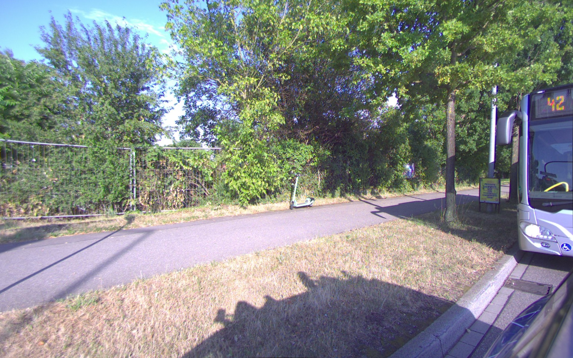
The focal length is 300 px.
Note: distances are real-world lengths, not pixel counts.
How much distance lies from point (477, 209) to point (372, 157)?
5.31 meters

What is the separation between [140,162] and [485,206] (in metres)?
12.9

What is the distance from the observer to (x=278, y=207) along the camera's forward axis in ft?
31.3

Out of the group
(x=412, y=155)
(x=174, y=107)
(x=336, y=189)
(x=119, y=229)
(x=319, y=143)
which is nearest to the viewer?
(x=119, y=229)

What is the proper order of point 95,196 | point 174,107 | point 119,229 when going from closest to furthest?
point 119,229 → point 95,196 → point 174,107

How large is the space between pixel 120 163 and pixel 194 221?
2854mm

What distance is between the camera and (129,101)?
8.34 meters

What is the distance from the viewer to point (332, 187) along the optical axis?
12478mm

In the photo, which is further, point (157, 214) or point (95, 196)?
point (95, 196)

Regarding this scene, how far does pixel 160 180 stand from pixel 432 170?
1799 cm

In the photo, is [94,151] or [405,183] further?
[405,183]

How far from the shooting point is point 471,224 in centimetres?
747

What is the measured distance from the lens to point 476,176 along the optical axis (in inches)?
1137

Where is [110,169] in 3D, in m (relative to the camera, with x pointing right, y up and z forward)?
(-4.66, 0.17, 8.01)

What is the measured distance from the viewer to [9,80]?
8048mm

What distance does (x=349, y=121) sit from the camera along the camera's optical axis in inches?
494

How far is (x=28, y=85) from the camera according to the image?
314 inches

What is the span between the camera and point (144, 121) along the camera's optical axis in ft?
30.7

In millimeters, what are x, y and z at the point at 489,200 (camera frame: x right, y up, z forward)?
(7454, -871, 10653)

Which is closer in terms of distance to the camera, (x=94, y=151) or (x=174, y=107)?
(x=94, y=151)

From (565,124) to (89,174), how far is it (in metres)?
10.2

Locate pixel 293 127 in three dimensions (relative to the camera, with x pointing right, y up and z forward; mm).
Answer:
(443, 1870, 12054)

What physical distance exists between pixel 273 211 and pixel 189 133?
18.0 ft
